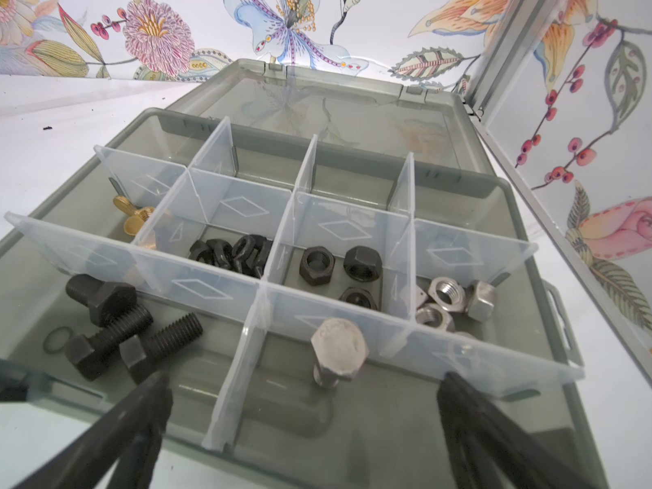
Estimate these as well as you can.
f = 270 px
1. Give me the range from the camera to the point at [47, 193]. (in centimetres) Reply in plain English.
The distance between the lens and the point at [47, 193] is 22.1 centimeters.
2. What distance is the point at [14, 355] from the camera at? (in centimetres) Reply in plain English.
The photo places the point at [14, 355] at a depth of 14.8 centimeters.
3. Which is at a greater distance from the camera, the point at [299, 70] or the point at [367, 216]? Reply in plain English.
Ranking the point at [299, 70] and the point at [367, 216] by depth, the farther comes out as the point at [299, 70].
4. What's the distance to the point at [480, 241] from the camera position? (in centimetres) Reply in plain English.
The distance between the lens and the point at [480, 241] is 17.3 centimeters.
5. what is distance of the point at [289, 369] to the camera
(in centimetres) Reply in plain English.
Measured from the camera, the point at [289, 369] is 16.6 centimeters away.
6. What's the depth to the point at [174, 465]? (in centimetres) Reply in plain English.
The camera's distance to the point at [174, 465] comes out to 13.4 centimeters.
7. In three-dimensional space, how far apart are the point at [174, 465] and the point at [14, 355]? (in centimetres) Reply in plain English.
Measured point to point, the point at [174, 465] and the point at [14, 355] are 11.7 centimeters apart.
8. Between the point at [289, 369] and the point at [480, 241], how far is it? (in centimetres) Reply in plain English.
The distance separating the point at [480, 241] and the point at [289, 369] is roughly 13.5 centimeters.
